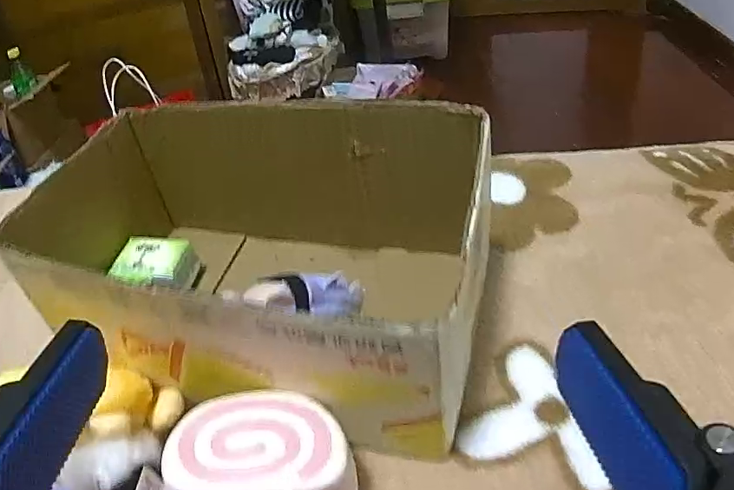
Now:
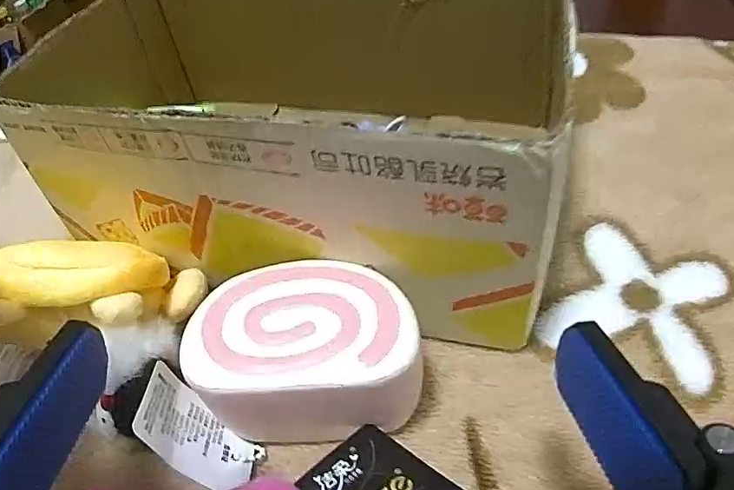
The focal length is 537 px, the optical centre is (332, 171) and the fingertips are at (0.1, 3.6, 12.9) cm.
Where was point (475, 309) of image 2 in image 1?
[399, 431]
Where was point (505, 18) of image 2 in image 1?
[438, 169]
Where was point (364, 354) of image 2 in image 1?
[303, 470]
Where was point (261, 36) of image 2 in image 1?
[229, 178]
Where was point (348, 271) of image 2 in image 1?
[292, 403]
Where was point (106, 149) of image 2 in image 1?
[96, 298]
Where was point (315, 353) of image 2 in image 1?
[265, 467]
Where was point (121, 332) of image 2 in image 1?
[115, 443]
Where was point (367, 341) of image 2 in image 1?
[305, 460]
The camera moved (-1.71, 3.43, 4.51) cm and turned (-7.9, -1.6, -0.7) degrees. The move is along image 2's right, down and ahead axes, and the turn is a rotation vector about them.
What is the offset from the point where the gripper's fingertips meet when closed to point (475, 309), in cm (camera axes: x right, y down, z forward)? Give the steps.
In image 1: (399, 431)
Lens distortion: large, but it mostly cancels out here
Without the rotation = (399, 431) rotated by (7.9, 1.6, 0.7) degrees = (408, 346)
Shift in x = 408 - 475 = -67 px
Pixels from centre = 408 - 332 = 76 px
Depth = (focal length * move right - pixels from centre * move ahead) / shift = (537 * (-1.71) - 76 * 4.51) / (-67) = (-918.27 - 342.76) / (-67) = -1261.03 / (-67) = 18.8 cm
Right of the camera ≈ 5.3 cm
Down from the camera ≈ 5.1 cm
From the fingertips = (right, down, depth) - fingertips = (5.3, 5.1, 18.8) - (0.1, 3.6, 12.9) = (5.2, 1.5, 5.9) cm
Between the fingers? no
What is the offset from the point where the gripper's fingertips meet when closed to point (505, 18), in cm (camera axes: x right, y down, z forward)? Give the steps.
In image 1: (438, 169)
Lens distortion: too large to triangulate
Estimated depth ≈ 25.0 cm
Right of the camera ≈ 8.6 cm
Down from the camera ≈ -7.6 cm
From the fingertips = (right, down, depth) - fingertips = (8.6, -7.6, 25.0) - (0.1, 3.6, 12.9) = (8.5, -11.2, 12.1) cm
Between the fingers? no
